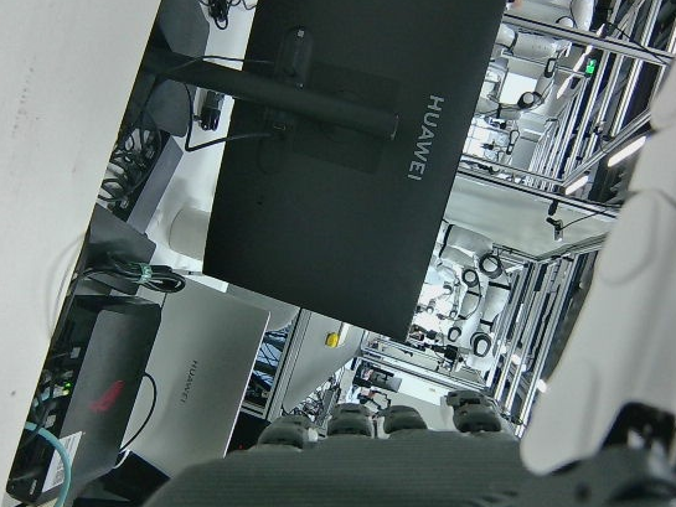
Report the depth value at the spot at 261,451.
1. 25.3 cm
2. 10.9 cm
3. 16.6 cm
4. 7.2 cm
2
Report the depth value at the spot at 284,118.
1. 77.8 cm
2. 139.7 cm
1
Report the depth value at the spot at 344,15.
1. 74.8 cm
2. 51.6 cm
1
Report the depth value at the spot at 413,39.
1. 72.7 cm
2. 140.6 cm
1
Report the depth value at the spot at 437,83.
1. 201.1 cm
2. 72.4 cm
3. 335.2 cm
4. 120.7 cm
2
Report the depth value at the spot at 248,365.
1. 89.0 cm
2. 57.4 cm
1
